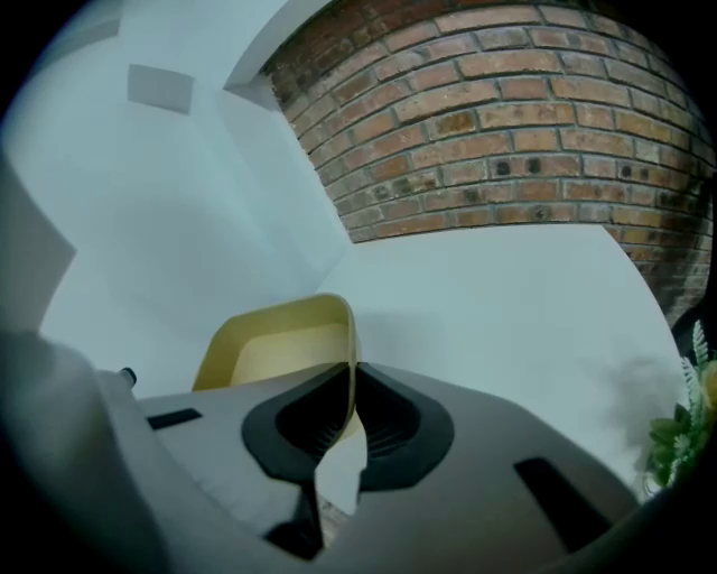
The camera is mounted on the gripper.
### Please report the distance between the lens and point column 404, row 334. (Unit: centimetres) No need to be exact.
28 centimetres

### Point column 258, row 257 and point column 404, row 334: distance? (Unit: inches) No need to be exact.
20 inches

